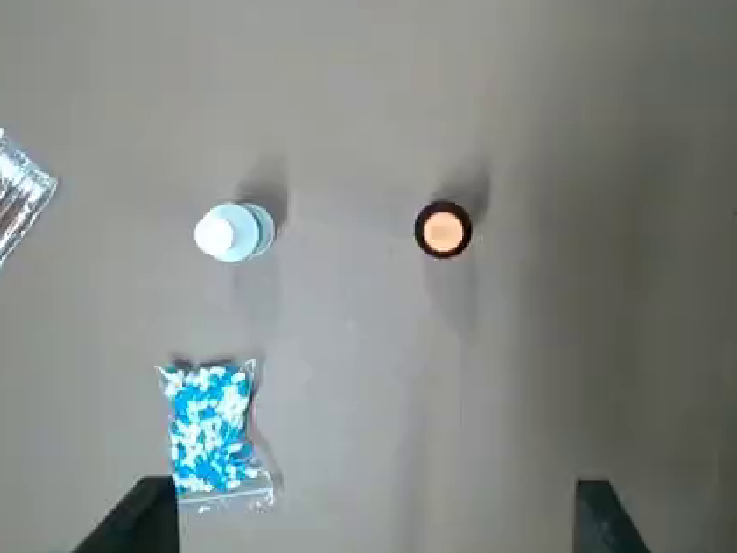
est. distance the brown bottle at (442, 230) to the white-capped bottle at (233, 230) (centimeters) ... 15.6
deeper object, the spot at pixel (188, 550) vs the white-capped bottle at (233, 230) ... spot at pixel (188, 550)
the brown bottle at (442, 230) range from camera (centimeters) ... 49.4
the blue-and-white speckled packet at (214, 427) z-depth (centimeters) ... 61.9
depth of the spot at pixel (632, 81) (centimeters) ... 55.9
